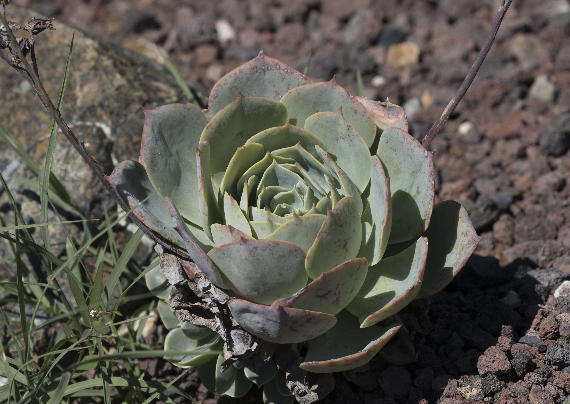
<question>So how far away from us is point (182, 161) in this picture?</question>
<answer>The depth is 29.0 centimetres.</answer>
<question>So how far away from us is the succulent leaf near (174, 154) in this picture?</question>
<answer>The depth is 28.6 centimetres.</answer>
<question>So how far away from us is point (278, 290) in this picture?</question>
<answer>The depth is 25.5 centimetres.</answer>
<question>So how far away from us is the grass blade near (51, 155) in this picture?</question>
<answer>The depth is 29.2 centimetres.</answer>
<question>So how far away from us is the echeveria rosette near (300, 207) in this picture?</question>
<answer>The depth is 28.2 centimetres.</answer>
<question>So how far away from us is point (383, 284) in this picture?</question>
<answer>The depth is 27.4 centimetres.</answer>
